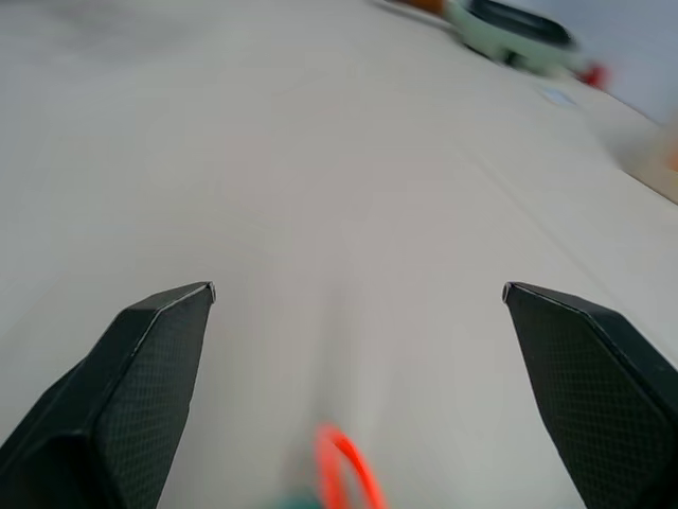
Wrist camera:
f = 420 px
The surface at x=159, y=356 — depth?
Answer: approx. 7.0 centimeters
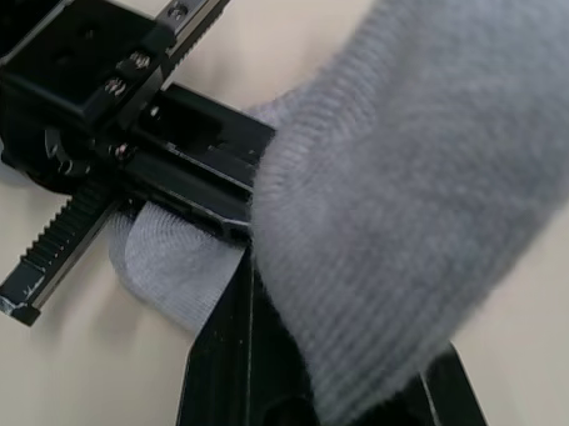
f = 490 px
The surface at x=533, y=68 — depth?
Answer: approx. 6.5 centimeters
